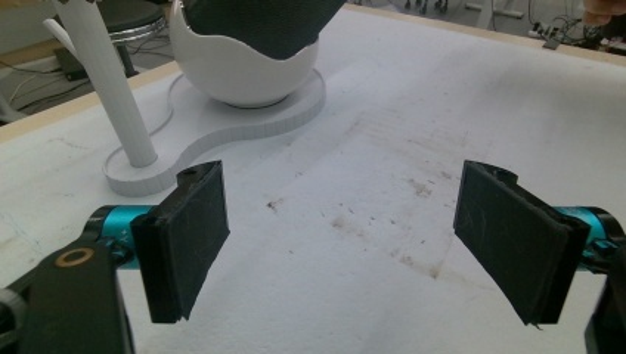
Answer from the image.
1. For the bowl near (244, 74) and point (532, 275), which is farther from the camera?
bowl near (244, 74)
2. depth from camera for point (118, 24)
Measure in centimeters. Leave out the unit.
91.1
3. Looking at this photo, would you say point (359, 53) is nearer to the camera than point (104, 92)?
No
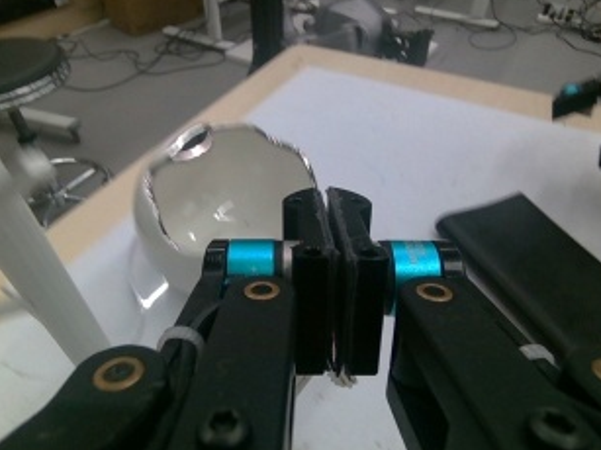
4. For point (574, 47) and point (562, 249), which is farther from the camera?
point (574, 47)
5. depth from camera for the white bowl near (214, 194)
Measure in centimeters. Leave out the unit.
32.1
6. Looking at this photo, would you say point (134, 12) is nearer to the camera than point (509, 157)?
No
